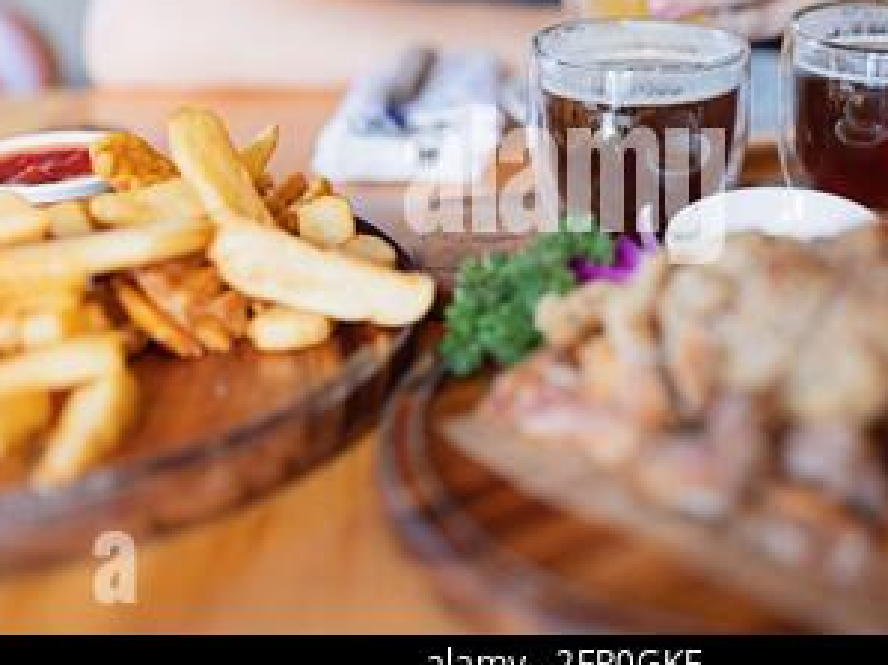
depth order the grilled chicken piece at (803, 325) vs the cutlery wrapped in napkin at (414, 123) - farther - the cutlery wrapped in napkin
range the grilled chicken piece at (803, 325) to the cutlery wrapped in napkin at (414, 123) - 343 mm
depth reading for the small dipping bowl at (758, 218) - 717 mm
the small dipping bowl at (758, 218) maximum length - 73 mm
